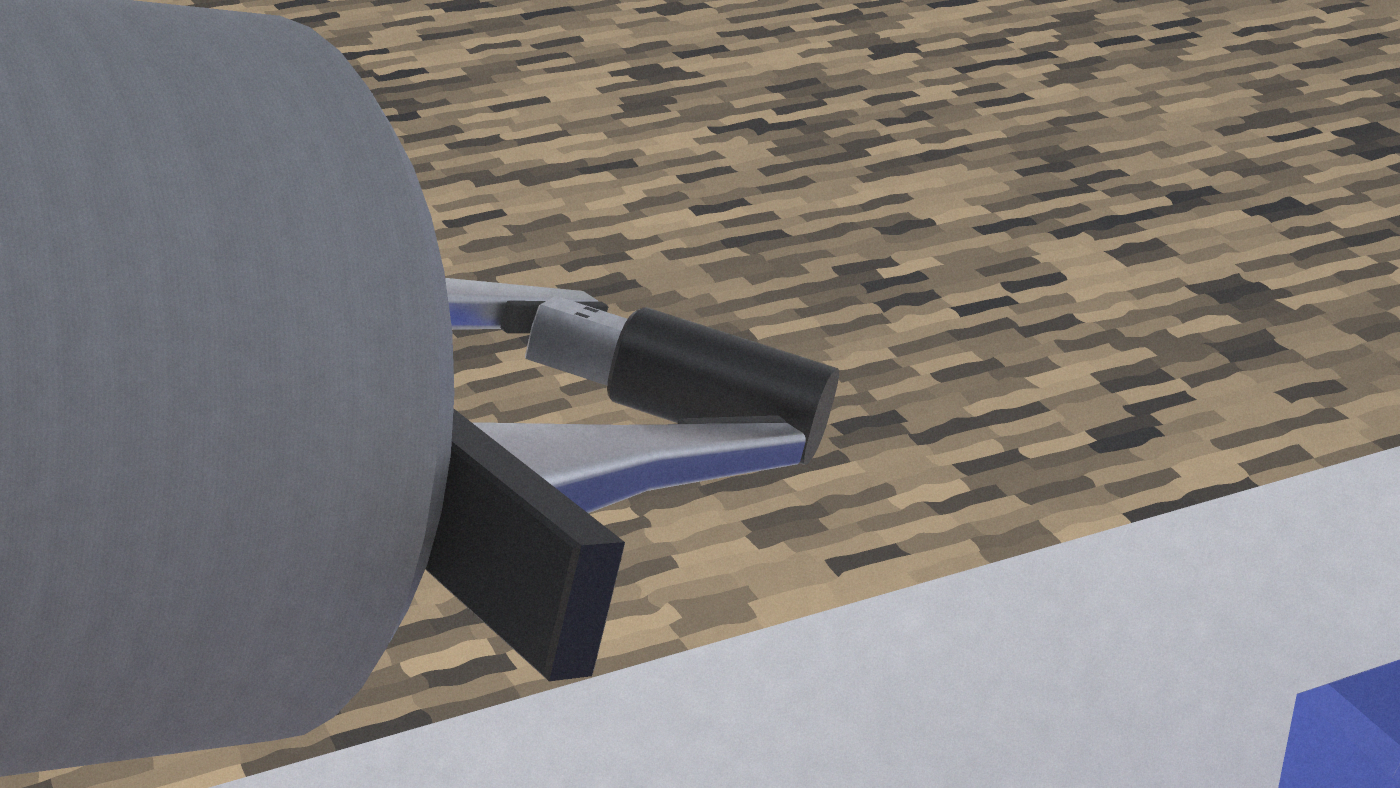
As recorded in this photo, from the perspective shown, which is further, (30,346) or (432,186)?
(432,186)

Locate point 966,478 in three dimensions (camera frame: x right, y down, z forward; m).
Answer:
(0.293, 0.093, 2.339)

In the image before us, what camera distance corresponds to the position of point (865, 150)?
308.8cm

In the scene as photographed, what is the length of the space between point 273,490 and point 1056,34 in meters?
3.413

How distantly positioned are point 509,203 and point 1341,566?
229.0 centimetres

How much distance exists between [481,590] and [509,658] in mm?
1867

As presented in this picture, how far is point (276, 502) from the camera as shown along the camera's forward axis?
196 mm

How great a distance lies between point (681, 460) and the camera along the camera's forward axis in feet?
0.788

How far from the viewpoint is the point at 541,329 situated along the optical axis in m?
0.274

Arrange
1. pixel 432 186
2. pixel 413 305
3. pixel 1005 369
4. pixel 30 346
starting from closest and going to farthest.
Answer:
pixel 30 346 → pixel 413 305 → pixel 1005 369 → pixel 432 186

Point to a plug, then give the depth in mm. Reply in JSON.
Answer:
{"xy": [683, 367], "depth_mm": 268}

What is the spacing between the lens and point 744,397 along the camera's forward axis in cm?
26.7

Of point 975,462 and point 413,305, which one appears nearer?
point 413,305

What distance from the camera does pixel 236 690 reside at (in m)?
0.207

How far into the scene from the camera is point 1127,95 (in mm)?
3278

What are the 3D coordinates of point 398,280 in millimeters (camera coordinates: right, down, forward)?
(-29, -11, 203)

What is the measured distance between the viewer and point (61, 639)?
18.9 centimetres

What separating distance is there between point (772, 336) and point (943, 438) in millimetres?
298
